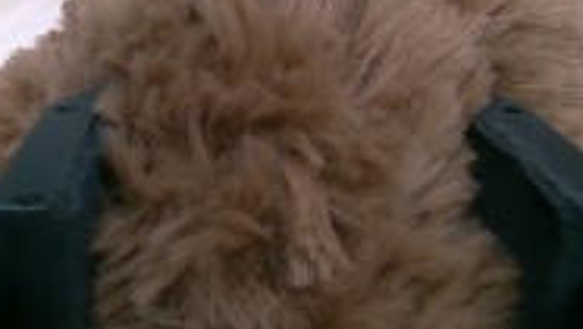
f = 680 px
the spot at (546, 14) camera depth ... 10.7 centimetres
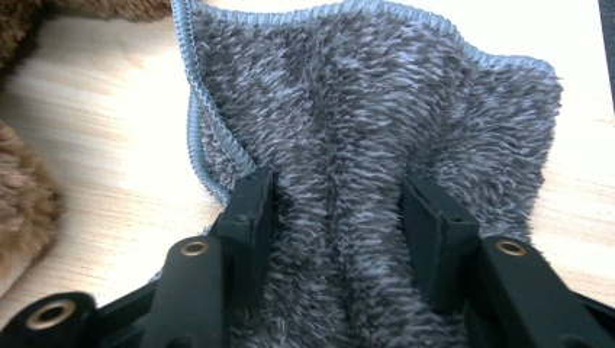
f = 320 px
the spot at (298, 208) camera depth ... 9.2 centimetres
